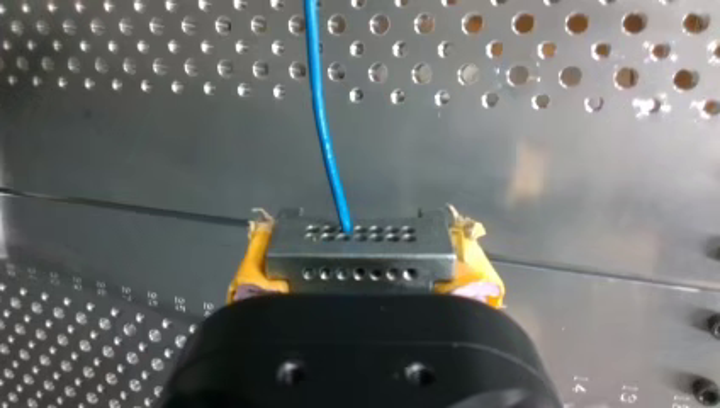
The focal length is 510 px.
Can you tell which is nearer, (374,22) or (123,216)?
(374,22)

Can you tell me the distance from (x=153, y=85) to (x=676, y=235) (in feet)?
0.845

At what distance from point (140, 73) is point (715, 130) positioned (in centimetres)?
26.7

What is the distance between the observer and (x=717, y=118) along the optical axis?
0.623 feet

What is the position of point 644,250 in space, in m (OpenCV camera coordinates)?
(0.117, 0.017, 0.210)

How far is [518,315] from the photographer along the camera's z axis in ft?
0.770

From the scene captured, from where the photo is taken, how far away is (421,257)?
11.1 cm

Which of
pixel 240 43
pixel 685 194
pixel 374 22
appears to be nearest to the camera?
pixel 685 194

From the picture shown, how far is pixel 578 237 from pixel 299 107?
0.140 m

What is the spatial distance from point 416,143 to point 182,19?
135 mm

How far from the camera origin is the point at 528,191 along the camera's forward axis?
0.220 m

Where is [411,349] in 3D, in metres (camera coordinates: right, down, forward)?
(0.008, 0.021, 0.076)

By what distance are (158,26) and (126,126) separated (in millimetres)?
59

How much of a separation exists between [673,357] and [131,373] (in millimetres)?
307

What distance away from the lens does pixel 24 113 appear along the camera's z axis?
30.9cm

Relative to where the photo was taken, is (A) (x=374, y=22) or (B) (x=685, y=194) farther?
(A) (x=374, y=22)

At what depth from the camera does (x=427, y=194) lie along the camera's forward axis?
0.773ft

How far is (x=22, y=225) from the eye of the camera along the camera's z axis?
13.15 inches

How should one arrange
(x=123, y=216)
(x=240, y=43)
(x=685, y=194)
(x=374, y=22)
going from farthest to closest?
(x=123, y=216)
(x=240, y=43)
(x=374, y=22)
(x=685, y=194)

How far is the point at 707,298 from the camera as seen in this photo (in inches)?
8.08

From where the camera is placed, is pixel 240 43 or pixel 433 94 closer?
pixel 433 94

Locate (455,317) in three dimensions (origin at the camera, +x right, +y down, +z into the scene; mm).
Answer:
(16, 17, 82)

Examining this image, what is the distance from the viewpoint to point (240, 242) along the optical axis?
278 millimetres
